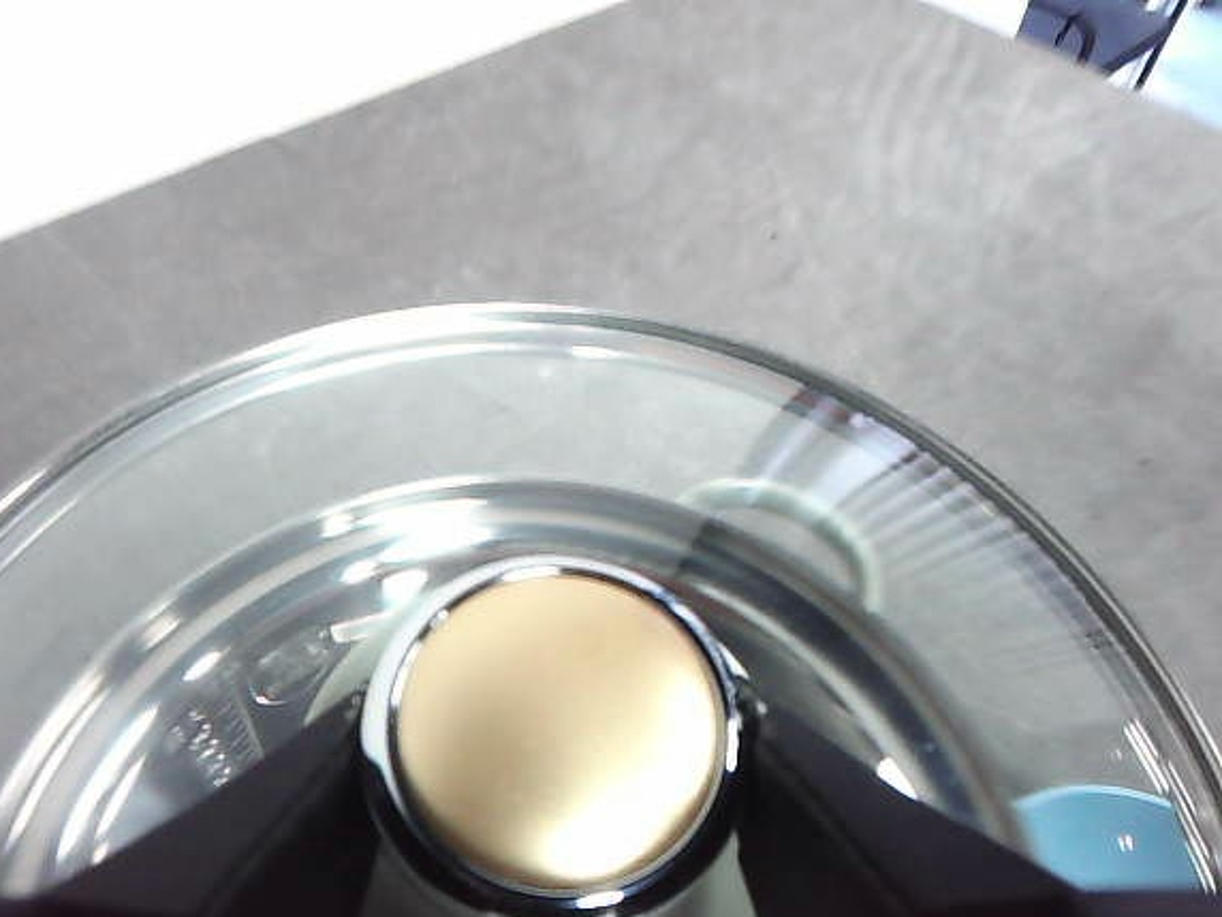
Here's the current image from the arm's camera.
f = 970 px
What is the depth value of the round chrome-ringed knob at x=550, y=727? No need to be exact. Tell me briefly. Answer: About 10 cm from the camera.
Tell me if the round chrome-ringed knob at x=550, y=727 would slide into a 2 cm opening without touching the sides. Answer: No.
